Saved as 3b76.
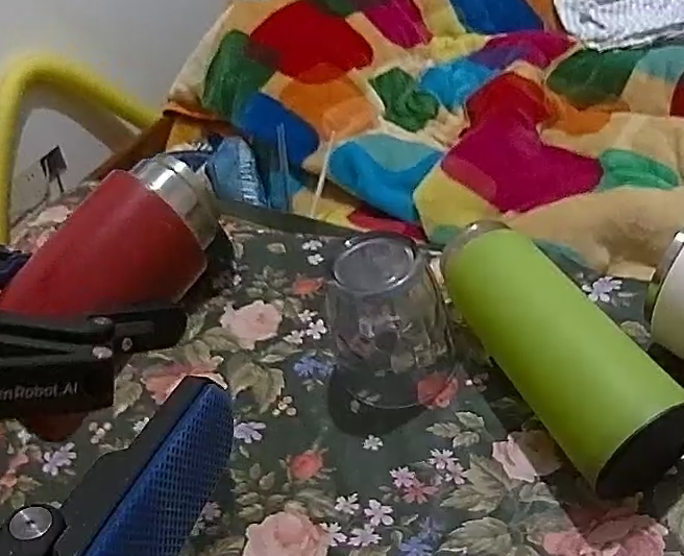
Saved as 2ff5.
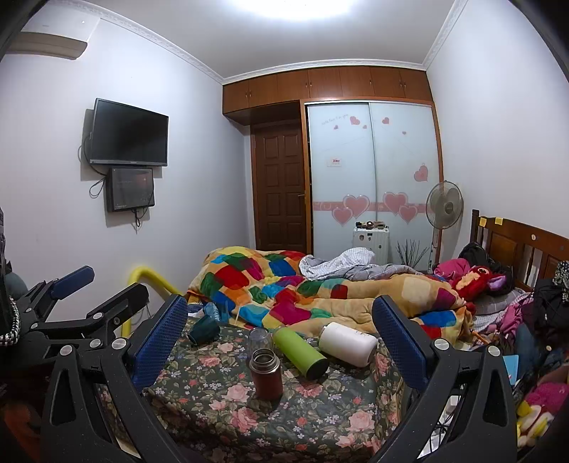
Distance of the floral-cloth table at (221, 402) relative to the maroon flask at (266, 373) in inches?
Roughly 6.0 inches
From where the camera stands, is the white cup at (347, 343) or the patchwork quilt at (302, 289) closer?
The white cup
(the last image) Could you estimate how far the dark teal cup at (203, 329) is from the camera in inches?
Roughly 22.7 inches
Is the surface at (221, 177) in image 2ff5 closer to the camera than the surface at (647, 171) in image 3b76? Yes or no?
No
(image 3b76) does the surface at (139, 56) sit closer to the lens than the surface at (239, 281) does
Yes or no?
No
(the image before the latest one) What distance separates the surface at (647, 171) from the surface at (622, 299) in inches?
Roughly 12.3 inches
